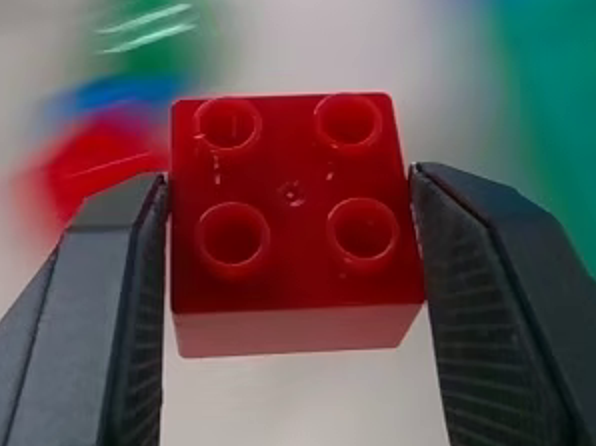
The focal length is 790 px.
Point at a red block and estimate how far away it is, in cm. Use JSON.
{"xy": [295, 219], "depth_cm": 10.0}
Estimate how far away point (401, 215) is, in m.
0.100
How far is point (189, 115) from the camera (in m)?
0.107
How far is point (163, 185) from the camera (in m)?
0.098
